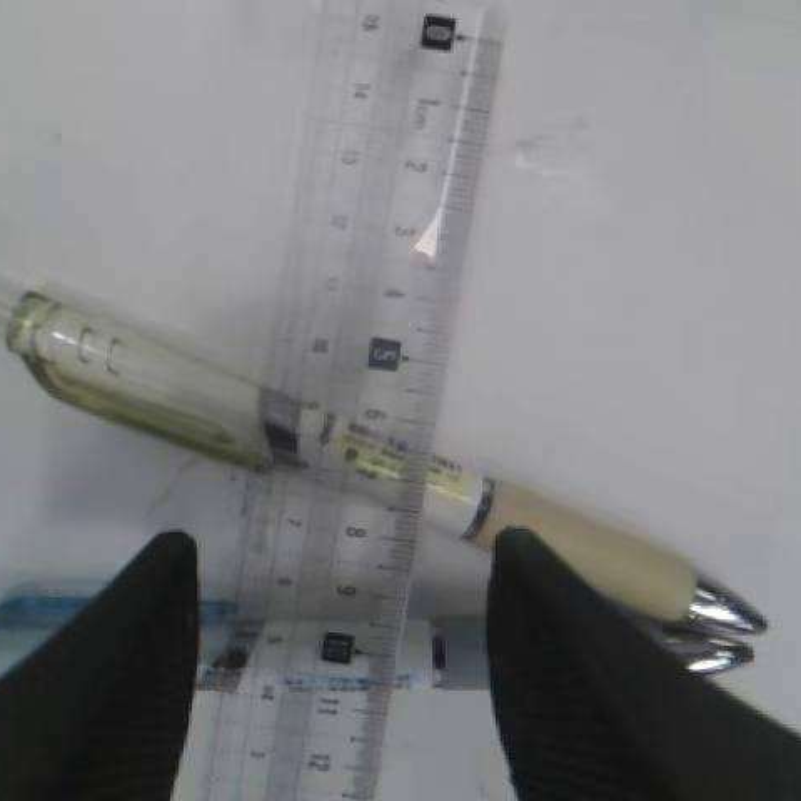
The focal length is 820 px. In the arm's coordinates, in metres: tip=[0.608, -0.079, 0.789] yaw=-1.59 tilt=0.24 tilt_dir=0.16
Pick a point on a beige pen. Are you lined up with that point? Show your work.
Beige pen: at (130, 374)
Where the gripper would land: (349, 534)
Offset right in the image ~ -0.039 m
Offset up in the image ~ 0.028 m
Image right, in the arm's axes = (cos(yaw), sin(yaw)) = (cos(-1.59), sin(-1.59)) = (-0.019, -1.000)
Image up, in the arm's axes = (-sin(yaw), cos(yaw)) = (1.000, -0.019)
Move = offset right * image right + offset up * image up = -0.039 * (-0.019, -1.000) + 0.028 * (1.000, -0.019) = (0.029, 0.038) m
Goal = tip + move = (0.608, -0.079) + (0.029, 0.038) = (0.637, -0.041) m
Distance to move = sqrt(0.029**2 + 0.038**2) = 0.048 m
Lined up (within 0.02 m)? 0.048 >= 0.02, so no
